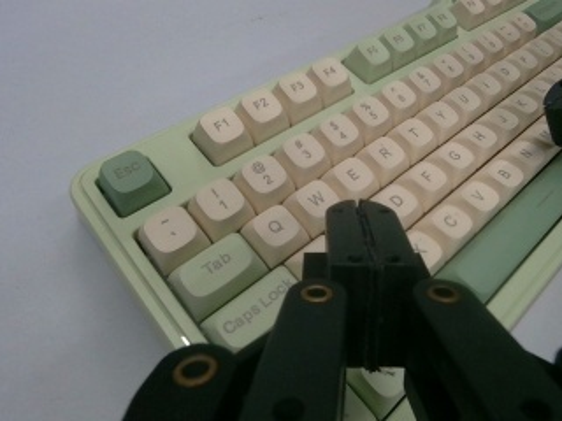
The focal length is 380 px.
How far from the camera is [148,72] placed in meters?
0.23

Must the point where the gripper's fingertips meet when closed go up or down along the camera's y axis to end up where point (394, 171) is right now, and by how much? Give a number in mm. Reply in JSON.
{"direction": "up", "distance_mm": 24}

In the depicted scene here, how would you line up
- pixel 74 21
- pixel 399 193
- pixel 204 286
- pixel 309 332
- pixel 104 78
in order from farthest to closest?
pixel 74 21 > pixel 104 78 > pixel 399 193 > pixel 204 286 > pixel 309 332

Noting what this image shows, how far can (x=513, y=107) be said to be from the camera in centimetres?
17.3

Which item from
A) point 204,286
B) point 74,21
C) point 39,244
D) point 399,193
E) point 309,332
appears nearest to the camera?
point 309,332

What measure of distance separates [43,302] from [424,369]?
0.14 metres

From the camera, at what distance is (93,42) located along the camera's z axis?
0.24 m

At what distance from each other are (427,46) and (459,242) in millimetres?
117

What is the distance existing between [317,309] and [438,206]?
3.86 inches

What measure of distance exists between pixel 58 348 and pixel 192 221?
0.217 ft

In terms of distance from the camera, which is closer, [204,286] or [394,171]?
[204,286]

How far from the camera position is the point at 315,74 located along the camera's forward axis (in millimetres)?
167

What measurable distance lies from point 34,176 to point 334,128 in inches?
5.37

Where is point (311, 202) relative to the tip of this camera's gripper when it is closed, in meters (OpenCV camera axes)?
(-0.009, -0.010, 0.026)

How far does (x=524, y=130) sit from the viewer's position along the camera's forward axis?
0.568 ft

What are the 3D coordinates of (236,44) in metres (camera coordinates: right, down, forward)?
(-0.028, -0.105, 0.243)

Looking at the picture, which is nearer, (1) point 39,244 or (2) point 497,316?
(2) point 497,316

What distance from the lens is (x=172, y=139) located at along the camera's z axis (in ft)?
0.51

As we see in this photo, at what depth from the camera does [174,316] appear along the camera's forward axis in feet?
0.39

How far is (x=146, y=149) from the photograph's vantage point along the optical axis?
0.495 ft

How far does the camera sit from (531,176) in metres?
0.15

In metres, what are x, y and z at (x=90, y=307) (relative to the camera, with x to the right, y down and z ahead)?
(-0.070, 0.036, 0.147)

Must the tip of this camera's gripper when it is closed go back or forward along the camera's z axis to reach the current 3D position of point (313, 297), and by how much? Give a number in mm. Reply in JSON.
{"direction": "back", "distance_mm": 44}

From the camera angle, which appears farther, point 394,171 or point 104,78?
point 104,78

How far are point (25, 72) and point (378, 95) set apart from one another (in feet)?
0.63

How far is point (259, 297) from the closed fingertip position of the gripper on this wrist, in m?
0.03

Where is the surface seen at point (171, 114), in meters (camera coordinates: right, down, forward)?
(-0.057, -0.050, 0.206)
